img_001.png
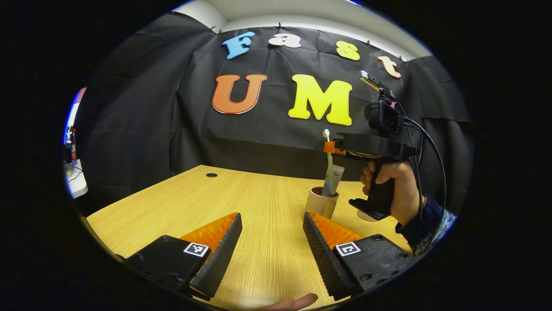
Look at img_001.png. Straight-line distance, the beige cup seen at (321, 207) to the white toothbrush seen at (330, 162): 0.113 m.
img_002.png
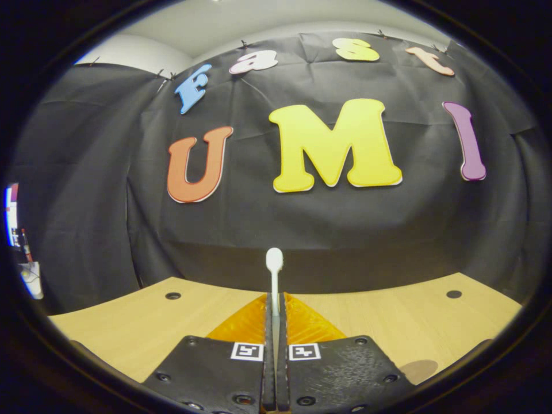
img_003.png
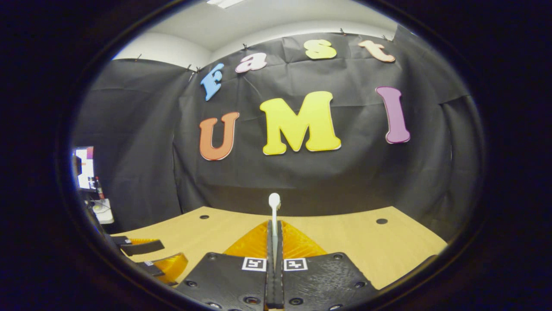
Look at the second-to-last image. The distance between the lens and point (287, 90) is 0.539 m.
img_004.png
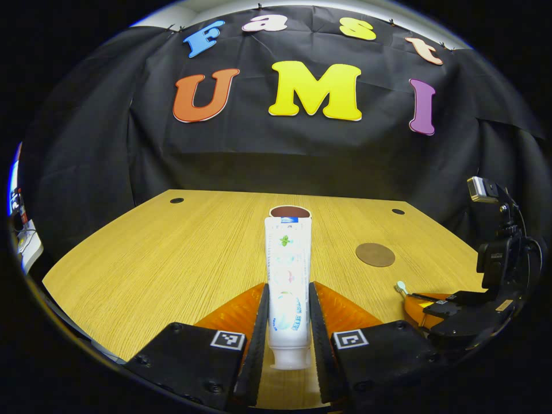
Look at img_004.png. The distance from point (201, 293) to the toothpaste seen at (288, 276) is 0.178 m.
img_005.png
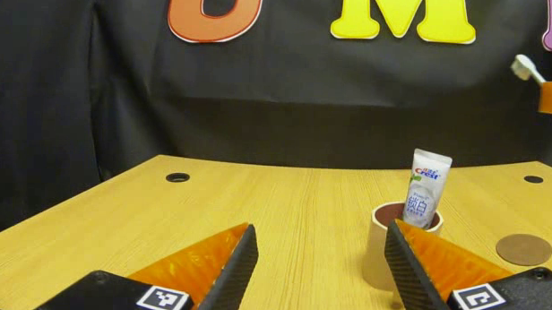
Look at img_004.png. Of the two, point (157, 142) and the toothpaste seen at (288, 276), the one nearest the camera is the toothpaste seen at (288, 276).
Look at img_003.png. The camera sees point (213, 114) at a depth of 0.822 m.
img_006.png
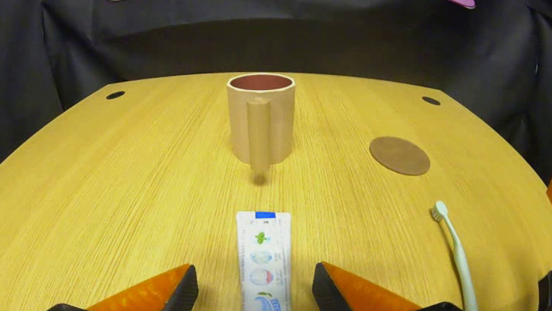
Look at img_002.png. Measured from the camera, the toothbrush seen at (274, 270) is 0.162 m away.
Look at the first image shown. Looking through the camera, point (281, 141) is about 0.644 m away.
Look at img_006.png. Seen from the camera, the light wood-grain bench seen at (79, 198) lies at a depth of 0.208 m.
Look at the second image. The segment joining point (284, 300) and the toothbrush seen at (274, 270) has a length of 0.043 m.
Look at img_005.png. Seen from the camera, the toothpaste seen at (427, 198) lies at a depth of 0.238 m.
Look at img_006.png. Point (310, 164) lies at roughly 0.275 m from the camera.
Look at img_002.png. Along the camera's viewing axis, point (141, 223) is 0.696 m out.
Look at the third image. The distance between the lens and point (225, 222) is 0.601 m.
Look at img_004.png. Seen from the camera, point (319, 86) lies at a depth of 0.503 m.
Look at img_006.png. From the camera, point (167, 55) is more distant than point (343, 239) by 0.364 m.
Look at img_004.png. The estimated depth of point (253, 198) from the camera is 0.627 m.
